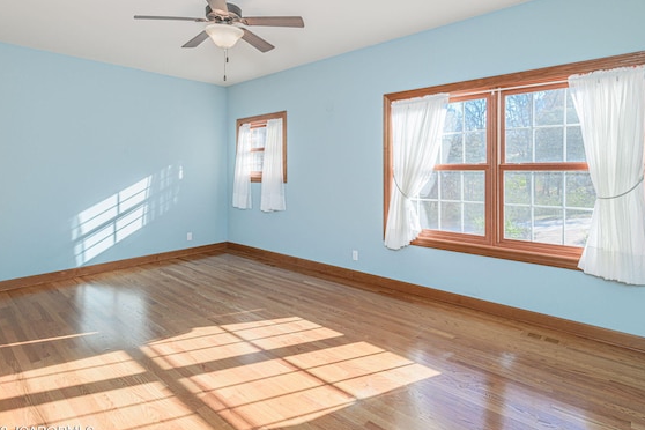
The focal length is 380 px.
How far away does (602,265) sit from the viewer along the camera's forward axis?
9.47ft

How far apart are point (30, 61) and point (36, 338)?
3351 millimetres

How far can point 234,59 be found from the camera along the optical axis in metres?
4.96

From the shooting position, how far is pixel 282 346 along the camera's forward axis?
304 cm

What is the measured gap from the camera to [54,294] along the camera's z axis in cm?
441

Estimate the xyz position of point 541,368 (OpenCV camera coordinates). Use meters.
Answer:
(1.52, 1.06, 2.59)

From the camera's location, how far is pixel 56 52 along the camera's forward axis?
4765 millimetres

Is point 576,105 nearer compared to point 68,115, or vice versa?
point 576,105

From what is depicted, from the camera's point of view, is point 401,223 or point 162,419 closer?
point 162,419

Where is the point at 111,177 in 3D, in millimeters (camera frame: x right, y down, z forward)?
(-2939, -527, 5384)

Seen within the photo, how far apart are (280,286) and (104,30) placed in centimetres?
337

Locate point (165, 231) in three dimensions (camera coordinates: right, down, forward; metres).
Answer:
(-2.44, 0.26, 6.01)

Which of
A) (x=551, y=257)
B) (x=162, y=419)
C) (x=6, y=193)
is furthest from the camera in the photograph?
(x=6, y=193)

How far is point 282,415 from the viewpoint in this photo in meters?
2.17

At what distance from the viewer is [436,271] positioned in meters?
4.00

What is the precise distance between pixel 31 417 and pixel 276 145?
4.24 metres

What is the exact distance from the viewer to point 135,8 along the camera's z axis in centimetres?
348

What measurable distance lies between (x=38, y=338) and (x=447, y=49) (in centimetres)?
455

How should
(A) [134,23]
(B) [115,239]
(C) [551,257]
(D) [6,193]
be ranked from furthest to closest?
(B) [115,239] → (D) [6,193] → (A) [134,23] → (C) [551,257]

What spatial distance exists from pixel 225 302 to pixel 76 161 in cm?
291

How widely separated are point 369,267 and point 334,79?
8.03 ft

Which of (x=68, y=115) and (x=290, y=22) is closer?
(x=290, y=22)

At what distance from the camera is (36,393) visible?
243 cm
